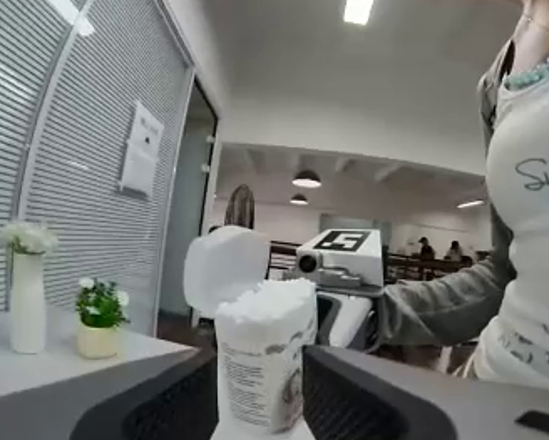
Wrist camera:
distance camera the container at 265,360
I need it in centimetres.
10.2 centimeters or so.
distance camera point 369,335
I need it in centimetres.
20.8 centimeters or so.
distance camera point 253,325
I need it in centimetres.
10.1 centimeters or so.
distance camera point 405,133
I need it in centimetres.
289.2 centimeters or so.
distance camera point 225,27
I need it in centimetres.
236.7 centimeters or so.
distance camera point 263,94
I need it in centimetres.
298.5 centimeters or so.
